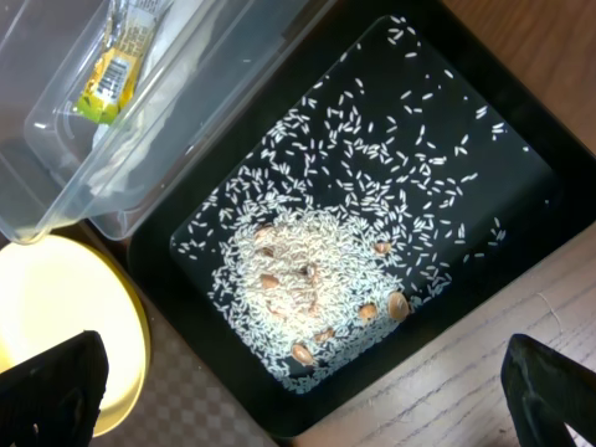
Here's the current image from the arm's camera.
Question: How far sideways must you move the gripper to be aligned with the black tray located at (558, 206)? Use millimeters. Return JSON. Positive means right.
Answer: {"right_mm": 160}

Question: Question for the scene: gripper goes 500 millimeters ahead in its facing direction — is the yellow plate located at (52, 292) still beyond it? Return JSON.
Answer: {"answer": false}

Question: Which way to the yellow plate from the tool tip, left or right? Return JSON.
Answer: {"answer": "left"}

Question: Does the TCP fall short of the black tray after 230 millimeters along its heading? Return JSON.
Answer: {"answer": false}

